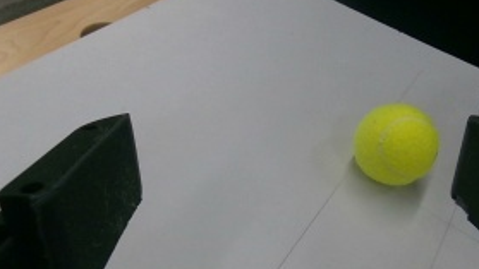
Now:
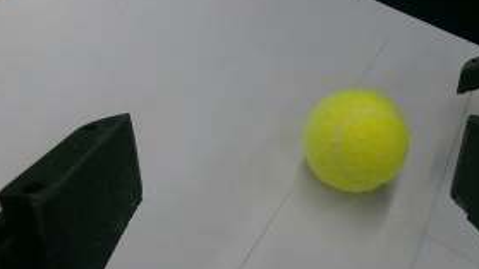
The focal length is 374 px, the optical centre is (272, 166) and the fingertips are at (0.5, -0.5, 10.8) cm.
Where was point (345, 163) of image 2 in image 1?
[388, 158]
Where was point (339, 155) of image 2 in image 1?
[383, 152]
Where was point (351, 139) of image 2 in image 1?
[394, 140]
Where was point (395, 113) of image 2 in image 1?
[429, 123]
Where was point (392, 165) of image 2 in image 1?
[425, 162]
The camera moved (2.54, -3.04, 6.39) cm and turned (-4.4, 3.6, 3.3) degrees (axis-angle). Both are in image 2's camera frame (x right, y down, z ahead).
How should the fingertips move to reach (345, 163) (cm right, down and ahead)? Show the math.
In image 1: (388, 158)
Lens distortion: small
Corrected for the turn = (388, 158) rotated by (4.4, -3.6, -3.3) degrees = (362, 124)
Shift in y = 124 - 163 = -39 px
Pixels from centre = 124 - 166 = -42 px
Depth = (focal length * move down - pixels from centre * move ahead) / shift = (374 * (-3.04) - (-42) * 6.39) / (-39) = (-1136.96 - (-268.38)) / (-39) = -868.58 / (-39) = 22.3 cm
Right of the camera = (x - centre x) * depth / focal length = (345 - 272) * 22.3 / 374 = 4.4 cm
Down from the camera = (y - centre y) * depth / focal length = (163 - 166) * 22.3 / 374 = -0.2 cm
From the fingertips = (right, down, depth) - fingertips = (4.4, -0.2, 22.3) - (0.5, -0.5, 10.8) = (3.9, 0.3, 11.5) cm
If I closed now, would that point be between the fingertips? no
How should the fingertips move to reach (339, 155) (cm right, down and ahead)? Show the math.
In image 1: (383, 152)
Lens distortion: small
Corrected for the turn = (383, 152) rotated by (4.4, -3.6, -3.3) degrees = (357, 118)
Shift in y = 118 - 155 = -37 px
Pixels from centre = 118 - 166 = -48 px
Depth = (focal length * move down - pixels from centre * move ahead) / shift = (374 * (-3.04) - (-48) * 6.39) / (-37) = (-1136.96 - (-306.72)) / (-37) = -830.24 / (-37) = 22.4 cm
Right of the camera = (x - centre x) * depth / focal length = (339 - 272) * 22.4 / 374 = 4.0 cm
Down from the camera = (y - centre y) * depth / focal length = (155 - 166) * 22.4 / 374 = -0.7 cm
From the fingertips = (right, down, depth) - fingertips = (4.0, -0.7, 22.4) - (0.5, -0.5, 10.8) = (3.5, -0.2, 11.6) cm
If I closed now, would that point be between the fingertips? no
